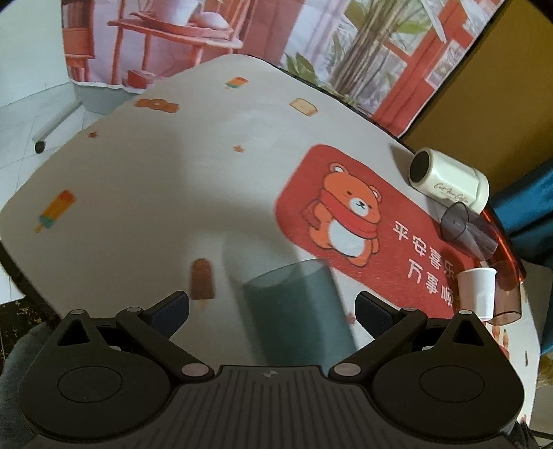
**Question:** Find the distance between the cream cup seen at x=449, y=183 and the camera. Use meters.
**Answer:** about 0.318 m

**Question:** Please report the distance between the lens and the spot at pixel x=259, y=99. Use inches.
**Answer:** about 13.9 in

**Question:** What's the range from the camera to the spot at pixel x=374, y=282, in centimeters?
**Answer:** about 25.6 cm

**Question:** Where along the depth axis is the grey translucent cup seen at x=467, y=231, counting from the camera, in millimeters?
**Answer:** about 289 mm

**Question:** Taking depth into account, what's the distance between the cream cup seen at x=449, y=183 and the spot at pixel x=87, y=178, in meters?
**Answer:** about 0.468 m

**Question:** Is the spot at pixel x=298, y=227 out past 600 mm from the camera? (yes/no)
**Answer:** no

